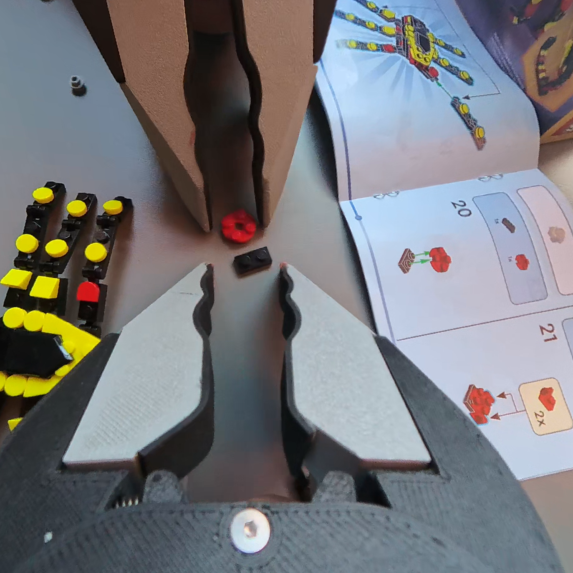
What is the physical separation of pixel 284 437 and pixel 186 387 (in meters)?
0.027

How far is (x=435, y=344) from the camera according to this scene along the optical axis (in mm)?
154

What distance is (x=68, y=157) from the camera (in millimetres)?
159

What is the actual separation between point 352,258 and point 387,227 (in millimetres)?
22

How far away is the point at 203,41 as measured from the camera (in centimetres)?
18.8

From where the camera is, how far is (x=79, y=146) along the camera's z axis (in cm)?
16.2

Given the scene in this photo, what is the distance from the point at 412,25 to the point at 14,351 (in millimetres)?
245

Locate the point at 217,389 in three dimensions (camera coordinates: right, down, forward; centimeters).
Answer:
(-3.0, 4.4, 13.8)

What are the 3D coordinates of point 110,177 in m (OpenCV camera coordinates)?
(-0.088, -0.053, 0.159)

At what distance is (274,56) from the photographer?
122 mm

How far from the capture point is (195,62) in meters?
0.183

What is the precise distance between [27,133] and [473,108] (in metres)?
0.222

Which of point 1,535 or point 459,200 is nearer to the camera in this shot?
point 1,535

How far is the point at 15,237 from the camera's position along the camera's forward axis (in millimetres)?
144

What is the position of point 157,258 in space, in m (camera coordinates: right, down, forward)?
(-0.061, -0.013, 0.151)

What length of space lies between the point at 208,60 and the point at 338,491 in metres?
0.210

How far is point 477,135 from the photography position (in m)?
0.178

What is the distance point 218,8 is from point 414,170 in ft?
0.380

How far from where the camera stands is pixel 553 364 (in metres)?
0.159
